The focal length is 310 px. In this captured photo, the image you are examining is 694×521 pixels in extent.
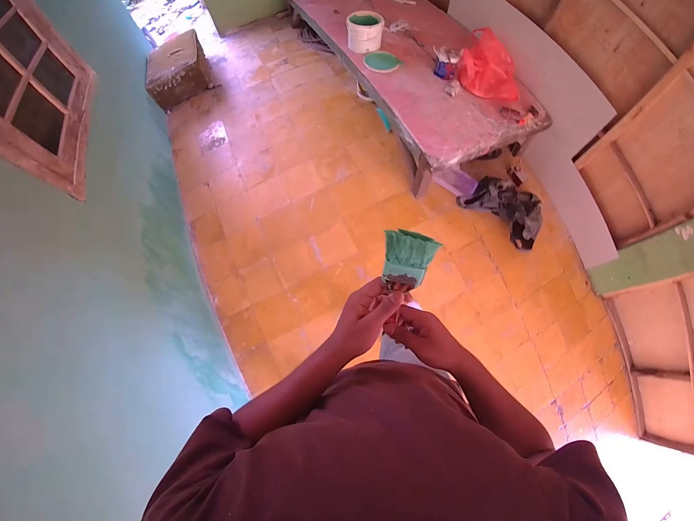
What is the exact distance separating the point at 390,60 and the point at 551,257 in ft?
4.562

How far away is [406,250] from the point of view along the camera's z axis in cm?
33.2

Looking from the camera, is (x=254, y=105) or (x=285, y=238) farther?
(x=254, y=105)

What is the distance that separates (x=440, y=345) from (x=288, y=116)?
5.834 feet

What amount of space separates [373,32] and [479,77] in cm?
56.1

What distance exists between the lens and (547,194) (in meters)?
1.549

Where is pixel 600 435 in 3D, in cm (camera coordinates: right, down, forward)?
(158.0, 109.0, 117.3)

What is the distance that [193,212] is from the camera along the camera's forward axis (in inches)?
65.19

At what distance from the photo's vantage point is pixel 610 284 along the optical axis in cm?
123.6

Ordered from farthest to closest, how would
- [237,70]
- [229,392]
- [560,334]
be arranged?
[237,70]
[560,334]
[229,392]

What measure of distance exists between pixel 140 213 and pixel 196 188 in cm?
62.1

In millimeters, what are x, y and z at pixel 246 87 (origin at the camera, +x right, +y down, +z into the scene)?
(-725, -1235, 1849)

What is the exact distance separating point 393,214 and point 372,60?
82.4 cm

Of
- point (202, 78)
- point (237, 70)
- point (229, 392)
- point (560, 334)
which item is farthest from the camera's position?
point (237, 70)

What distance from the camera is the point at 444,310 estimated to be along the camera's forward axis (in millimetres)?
1419

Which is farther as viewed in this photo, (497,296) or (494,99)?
(497,296)

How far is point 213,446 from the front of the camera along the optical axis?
28.4 centimetres

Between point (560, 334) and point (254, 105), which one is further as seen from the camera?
point (254, 105)

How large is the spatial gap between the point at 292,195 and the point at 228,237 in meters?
0.421

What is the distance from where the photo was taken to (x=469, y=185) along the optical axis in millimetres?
1493

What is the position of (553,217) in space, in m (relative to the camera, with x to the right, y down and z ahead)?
(1.234, -0.269, 1.520)

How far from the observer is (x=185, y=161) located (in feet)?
5.714

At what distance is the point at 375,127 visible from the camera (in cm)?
168.2
